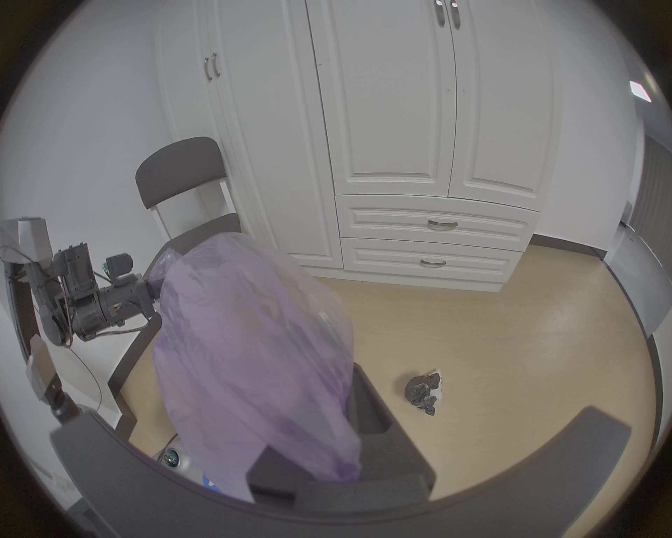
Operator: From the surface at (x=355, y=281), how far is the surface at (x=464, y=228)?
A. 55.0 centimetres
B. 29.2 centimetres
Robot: A
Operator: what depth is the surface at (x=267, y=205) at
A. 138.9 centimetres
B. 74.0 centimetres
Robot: B
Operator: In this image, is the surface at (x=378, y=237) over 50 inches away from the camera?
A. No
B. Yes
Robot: A
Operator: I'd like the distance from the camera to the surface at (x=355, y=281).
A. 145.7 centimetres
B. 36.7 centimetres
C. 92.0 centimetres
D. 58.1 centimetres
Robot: C
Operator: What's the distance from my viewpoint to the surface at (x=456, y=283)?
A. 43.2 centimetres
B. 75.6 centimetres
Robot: B
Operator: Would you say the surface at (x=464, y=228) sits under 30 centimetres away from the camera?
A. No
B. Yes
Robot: A
